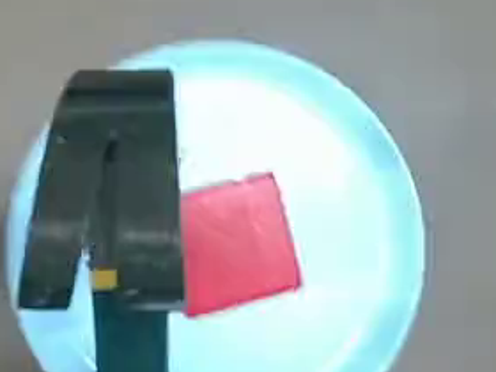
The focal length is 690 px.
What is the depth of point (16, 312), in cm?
31.5
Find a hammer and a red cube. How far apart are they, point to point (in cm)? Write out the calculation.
Hammer: at (119, 298), depth ≈ 10.4 cm
Red cube: at (238, 245), depth ≈ 26.9 cm
Offset in the image plane ≈ 3.2 cm
Depth offset = 26.9 - 10.4 = 16.5 cm
Total distance = √(offset in the image plane² + depth offset²) = √(3.2² + 16.5²) = 16.8 cm
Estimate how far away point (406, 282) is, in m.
0.32
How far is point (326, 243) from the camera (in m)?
0.32
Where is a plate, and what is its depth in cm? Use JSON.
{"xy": [358, 172], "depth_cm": 31.7}
